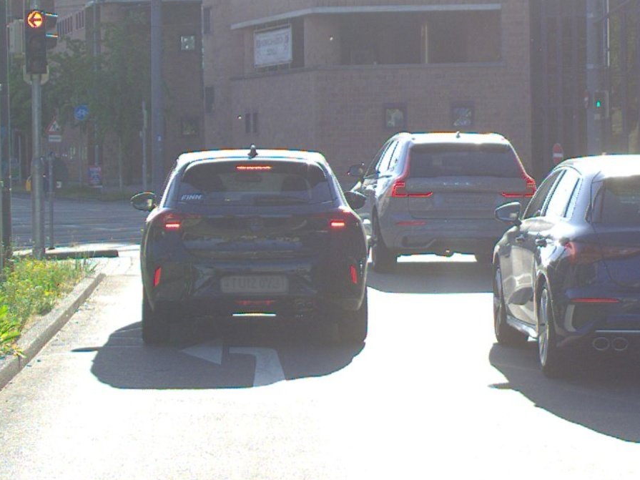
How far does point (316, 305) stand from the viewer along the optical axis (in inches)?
714

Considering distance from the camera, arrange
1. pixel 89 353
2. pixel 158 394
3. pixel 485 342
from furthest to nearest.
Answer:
1. pixel 485 342
2. pixel 89 353
3. pixel 158 394

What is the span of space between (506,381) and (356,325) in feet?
9.83

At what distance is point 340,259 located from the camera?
1806cm

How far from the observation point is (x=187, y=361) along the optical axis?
16908 millimetres

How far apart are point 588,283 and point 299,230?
3438 mm

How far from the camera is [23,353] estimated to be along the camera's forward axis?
635 inches

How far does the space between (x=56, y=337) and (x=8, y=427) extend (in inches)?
183

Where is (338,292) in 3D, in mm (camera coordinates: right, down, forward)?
(137, 379, 17889)

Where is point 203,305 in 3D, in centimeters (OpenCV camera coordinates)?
(-85, 47, 1793)

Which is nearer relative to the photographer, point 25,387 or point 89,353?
point 25,387

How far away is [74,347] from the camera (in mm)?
18054

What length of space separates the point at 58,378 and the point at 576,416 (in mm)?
3704

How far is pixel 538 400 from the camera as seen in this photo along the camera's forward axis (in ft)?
47.4

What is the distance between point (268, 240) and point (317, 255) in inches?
18.0

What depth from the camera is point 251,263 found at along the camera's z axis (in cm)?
1799

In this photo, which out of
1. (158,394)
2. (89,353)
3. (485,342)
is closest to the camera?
(158,394)

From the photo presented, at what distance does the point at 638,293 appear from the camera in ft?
48.6

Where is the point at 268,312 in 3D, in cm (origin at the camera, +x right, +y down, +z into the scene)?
(-39, 54, 1845)

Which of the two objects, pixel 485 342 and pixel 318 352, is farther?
pixel 485 342

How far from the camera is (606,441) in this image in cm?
1248

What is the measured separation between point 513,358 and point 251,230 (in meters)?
2.21
